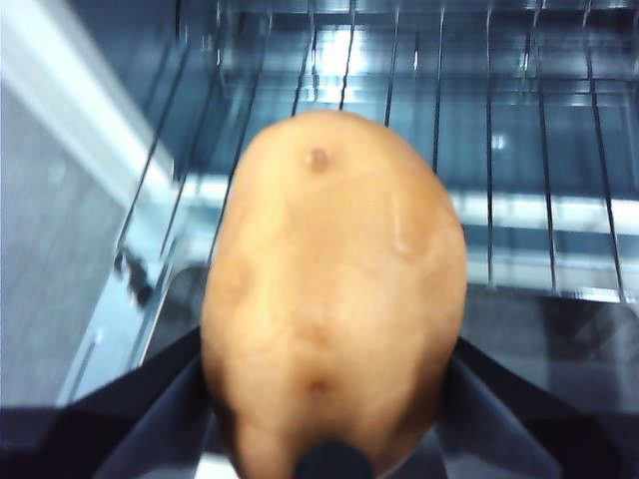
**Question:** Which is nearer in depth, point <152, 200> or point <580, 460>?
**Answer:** point <580, 460>

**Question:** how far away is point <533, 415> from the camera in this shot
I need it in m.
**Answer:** 0.092 meters

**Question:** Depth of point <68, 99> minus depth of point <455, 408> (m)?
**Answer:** 0.091 meters

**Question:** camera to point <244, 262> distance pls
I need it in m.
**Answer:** 0.083 meters

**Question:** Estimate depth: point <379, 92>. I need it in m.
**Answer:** 0.302 meters

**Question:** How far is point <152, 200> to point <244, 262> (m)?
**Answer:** 0.194 meters

